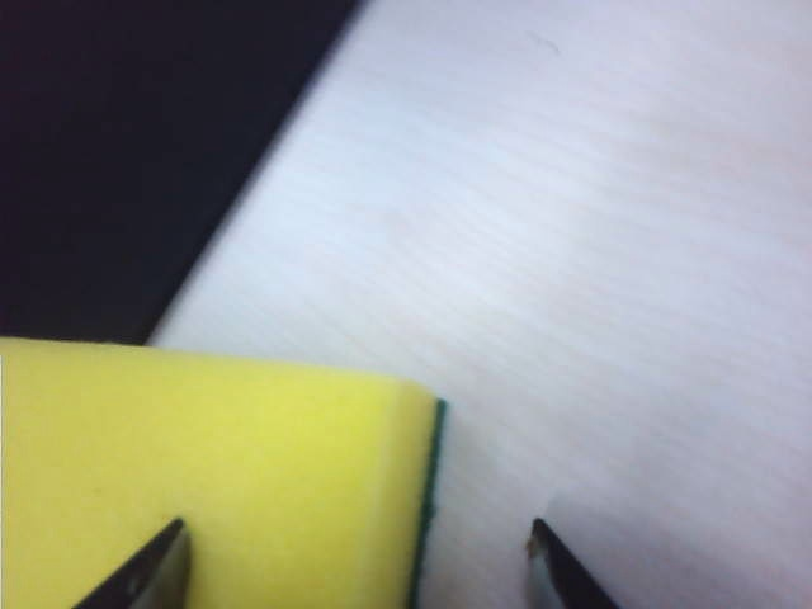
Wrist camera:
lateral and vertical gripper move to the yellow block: 0.9 centimetres to the left, 1.6 centimetres up
